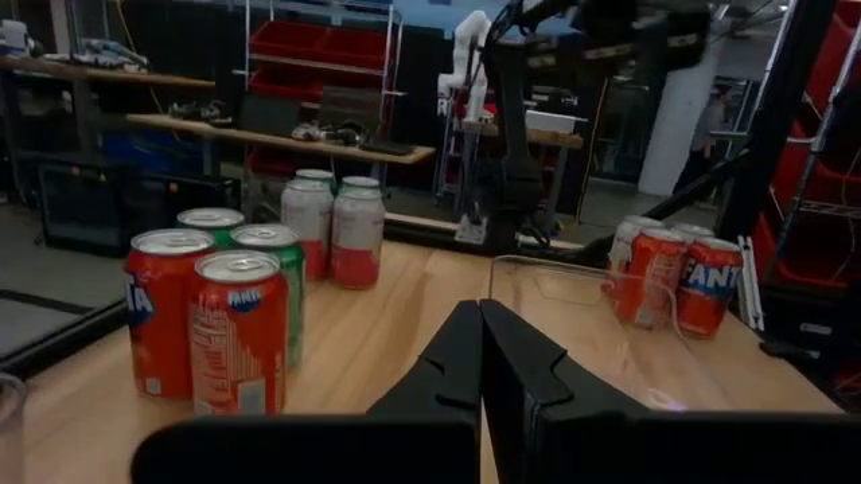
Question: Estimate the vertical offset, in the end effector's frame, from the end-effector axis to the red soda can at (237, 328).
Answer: down 89 mm

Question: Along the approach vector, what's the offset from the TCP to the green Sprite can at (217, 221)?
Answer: 265 mm

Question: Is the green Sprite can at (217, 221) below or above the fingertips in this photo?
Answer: above

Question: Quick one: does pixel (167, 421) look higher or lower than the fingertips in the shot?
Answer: lower

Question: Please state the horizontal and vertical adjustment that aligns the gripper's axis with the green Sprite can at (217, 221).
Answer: left 199 mm; down 53 mm

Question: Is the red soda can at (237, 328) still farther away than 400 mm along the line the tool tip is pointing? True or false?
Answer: false

